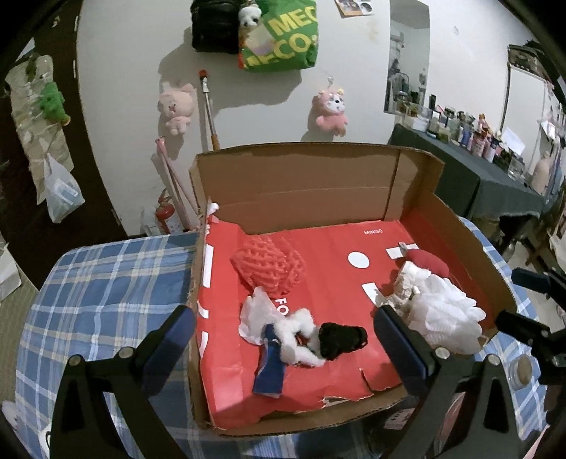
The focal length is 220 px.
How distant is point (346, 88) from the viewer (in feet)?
2.847

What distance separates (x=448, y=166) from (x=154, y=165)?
1495 millimetres

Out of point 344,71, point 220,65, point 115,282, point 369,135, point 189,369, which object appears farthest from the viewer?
point 369,135

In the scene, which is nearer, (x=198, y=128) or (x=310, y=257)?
(x=310, y=257)

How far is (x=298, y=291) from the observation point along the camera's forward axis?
0.253 meters

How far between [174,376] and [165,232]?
4.230 feet

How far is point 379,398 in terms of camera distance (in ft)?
0.460

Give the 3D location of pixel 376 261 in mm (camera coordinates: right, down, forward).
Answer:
(133, 24, 288)

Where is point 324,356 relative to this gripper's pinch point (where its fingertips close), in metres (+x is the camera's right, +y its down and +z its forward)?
(0.038, 0.067, 0.047)

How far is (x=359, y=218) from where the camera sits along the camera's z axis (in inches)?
13.46

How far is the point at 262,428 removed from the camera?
0.124 m

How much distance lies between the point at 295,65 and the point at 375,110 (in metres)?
0.543

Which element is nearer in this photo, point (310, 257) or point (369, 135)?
point (310, 257)

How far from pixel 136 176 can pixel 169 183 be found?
9.18 inches

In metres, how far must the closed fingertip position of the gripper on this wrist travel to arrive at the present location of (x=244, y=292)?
0.119

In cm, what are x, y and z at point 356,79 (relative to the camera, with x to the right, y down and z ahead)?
(37.6, -85.5, 83.1)

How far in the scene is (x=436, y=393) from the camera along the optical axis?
0.137 ft

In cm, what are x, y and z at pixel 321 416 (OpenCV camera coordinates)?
(3.1, 13.9, 13.3)

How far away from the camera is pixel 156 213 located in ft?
3.810

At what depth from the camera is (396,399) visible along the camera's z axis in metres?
0.127

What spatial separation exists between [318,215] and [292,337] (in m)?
0.194

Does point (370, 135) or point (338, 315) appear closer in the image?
point (338, 315)

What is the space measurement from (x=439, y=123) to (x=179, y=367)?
142.6cm

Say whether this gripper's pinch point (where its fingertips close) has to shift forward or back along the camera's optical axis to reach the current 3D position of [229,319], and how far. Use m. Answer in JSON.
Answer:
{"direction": "forward", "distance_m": 0.075}

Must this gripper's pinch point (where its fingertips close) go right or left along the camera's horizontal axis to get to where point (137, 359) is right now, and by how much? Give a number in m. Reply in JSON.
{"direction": "left", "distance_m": 0.054}

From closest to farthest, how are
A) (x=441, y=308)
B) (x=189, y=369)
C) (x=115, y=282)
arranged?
(x=189, y=369) → (x=441, y=308) → (x=115, y=282)

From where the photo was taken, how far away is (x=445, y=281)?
7.26 inches
